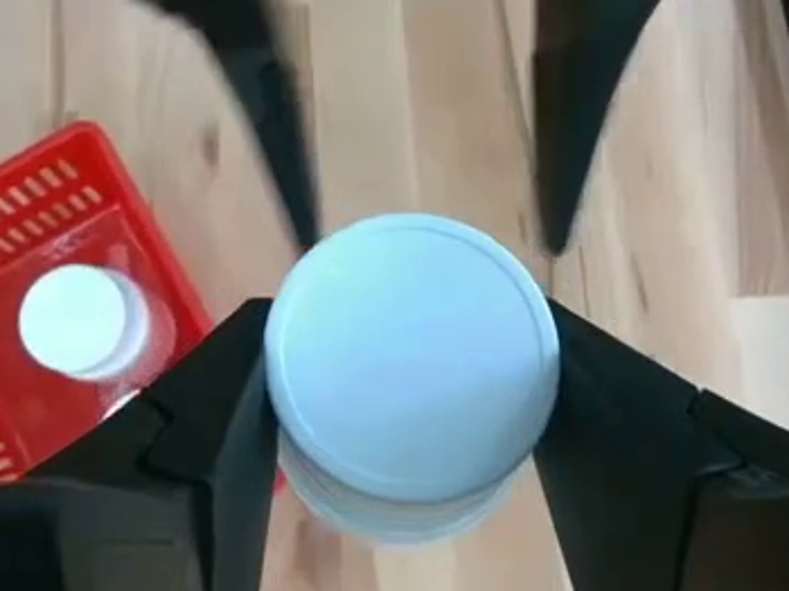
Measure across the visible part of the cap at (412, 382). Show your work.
Real size ≈ 3.4 cm
Endpoints: (412, 215), (412, 501)
Size in the image = 501 - 215 = 286 px
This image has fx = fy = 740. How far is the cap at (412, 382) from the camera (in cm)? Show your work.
Depth = focal length · real size / size in the image = 740 · 3.4 / 286 = 8.8 cm
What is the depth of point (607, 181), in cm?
33.2
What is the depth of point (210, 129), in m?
0.336
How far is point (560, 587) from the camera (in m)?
0.292
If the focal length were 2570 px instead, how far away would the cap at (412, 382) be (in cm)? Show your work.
Depth = focal length · real size / size in the image = 2570 · 3.4 / 286 = 30.6 cm
